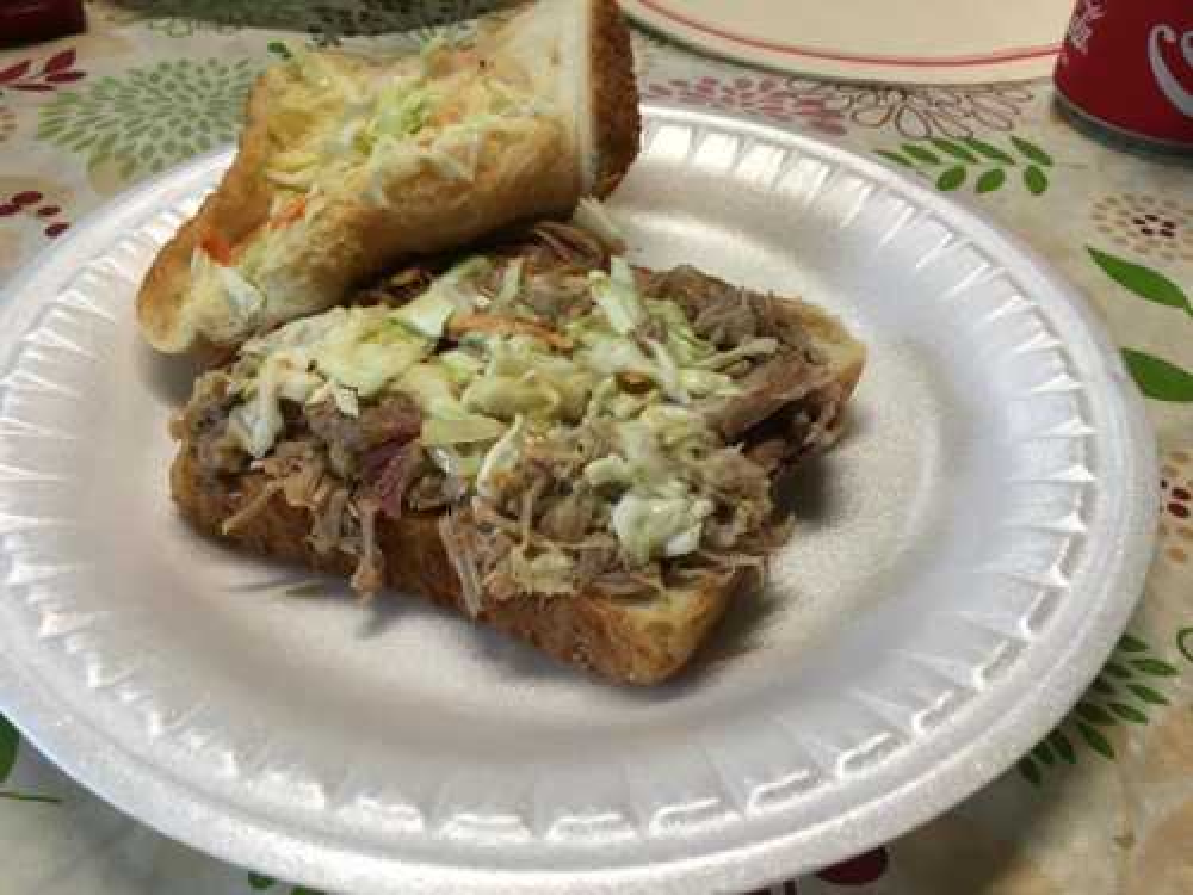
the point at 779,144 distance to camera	45 cm
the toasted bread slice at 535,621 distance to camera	35 cm
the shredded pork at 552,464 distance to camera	34 cm
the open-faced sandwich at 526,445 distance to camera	35 cm
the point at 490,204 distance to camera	41 cm
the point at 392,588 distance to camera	37 cm
